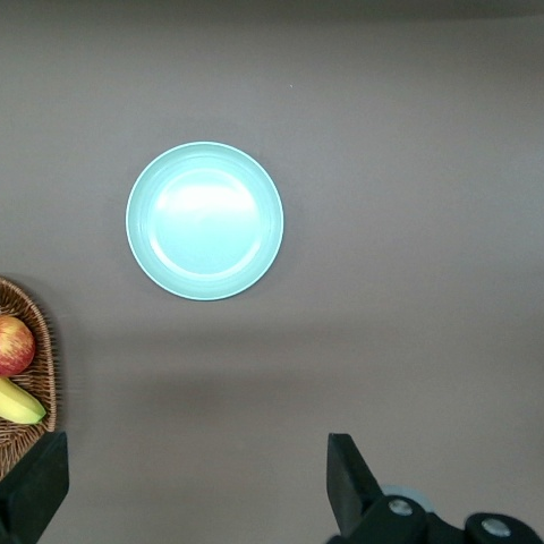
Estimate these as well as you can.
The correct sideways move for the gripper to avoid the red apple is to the right.
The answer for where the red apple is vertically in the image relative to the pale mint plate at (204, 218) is down.
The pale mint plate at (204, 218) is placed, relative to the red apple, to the right in this shot.
